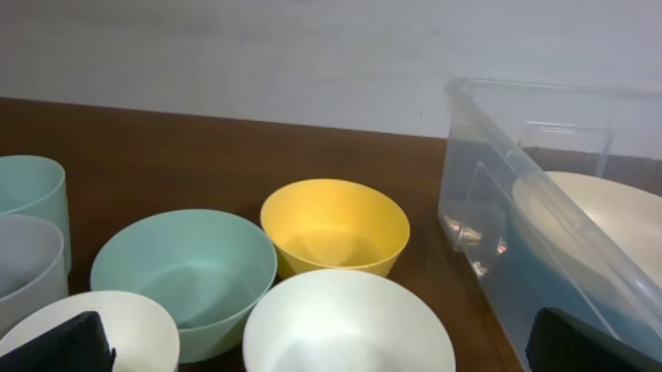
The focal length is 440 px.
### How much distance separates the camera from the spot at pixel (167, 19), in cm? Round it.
55

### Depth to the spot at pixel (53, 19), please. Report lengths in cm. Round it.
55

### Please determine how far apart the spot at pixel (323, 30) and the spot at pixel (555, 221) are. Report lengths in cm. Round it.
41

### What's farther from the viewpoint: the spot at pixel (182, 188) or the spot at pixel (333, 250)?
spot at pixel (182, 188)

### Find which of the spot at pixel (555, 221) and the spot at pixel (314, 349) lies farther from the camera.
spot at pixel (314, 349)

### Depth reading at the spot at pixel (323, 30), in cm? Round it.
56

